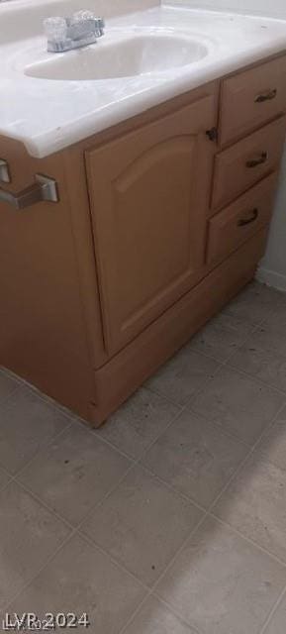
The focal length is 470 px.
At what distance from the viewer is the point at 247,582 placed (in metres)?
0.94

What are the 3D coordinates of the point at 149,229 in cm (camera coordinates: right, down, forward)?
(1, -19, 100)

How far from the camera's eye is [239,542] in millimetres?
1002

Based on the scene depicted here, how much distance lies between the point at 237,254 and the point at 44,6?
83cm

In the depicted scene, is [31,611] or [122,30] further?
[122,30]

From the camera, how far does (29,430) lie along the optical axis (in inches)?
48.4

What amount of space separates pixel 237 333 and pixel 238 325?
0.13 ft

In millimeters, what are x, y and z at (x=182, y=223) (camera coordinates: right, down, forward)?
(93, -220, 1109)

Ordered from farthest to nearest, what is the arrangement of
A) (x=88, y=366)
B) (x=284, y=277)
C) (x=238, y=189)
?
1. (x=284, y=277)
2. (x=238, y=189)
3. (x=88, y=366)

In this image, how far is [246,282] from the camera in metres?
1.66

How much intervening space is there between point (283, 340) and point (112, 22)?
3.41 feet

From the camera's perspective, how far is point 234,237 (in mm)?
1354

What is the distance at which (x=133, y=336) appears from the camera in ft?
3.71

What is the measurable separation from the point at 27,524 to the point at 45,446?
20 cm

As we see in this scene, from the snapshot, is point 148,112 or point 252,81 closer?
point 148,112

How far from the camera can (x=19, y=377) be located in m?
1.36

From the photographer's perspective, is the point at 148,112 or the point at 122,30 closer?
the point at 148,112

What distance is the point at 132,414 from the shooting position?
1.26 m

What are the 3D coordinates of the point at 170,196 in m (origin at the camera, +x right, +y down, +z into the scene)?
(0.06, -0.26, 1.02)

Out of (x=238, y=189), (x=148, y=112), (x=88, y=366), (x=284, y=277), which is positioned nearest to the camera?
(x=148, y=112)

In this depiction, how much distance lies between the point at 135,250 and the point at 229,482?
1.92 feet

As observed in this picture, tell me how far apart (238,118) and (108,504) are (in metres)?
0.93

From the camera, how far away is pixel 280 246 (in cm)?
159
